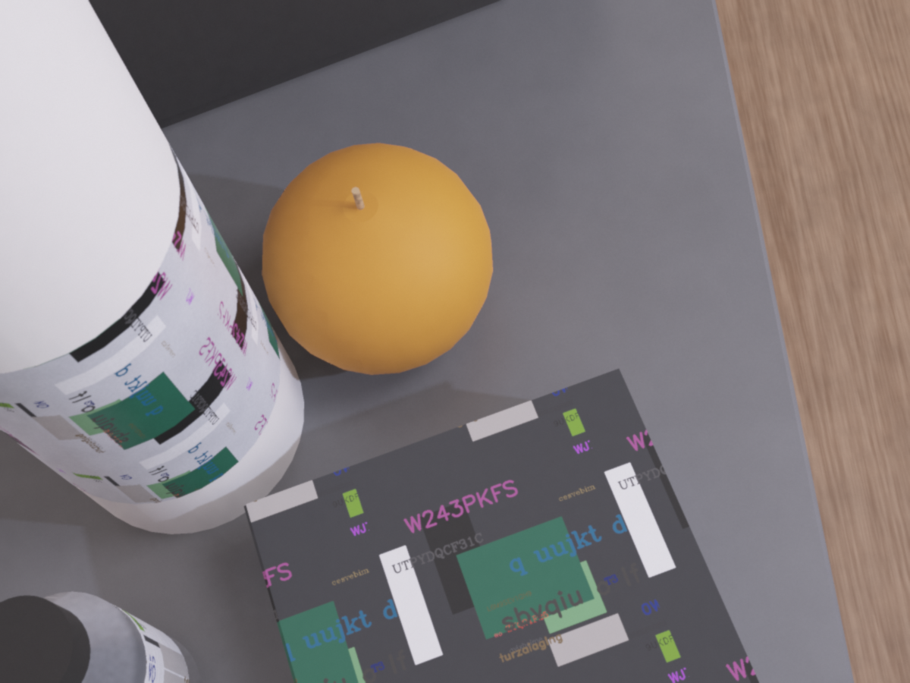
What's the depth to point (289, 176)?

48.9 cm

Point (671, 375) vs point (561, 593), which is nearer the lens?

point (561, 593)

What distance separates point (249, 410) from the camera?

38.6 cm

Find the depth of point (275, 354).

40.5 cm

how far is point (289, 176) from point (286, 646) in real life

19.8 cm

If you measured straight from point (275, 354) to point (561, 593) with a ruler, what would you get?

12.3 cm

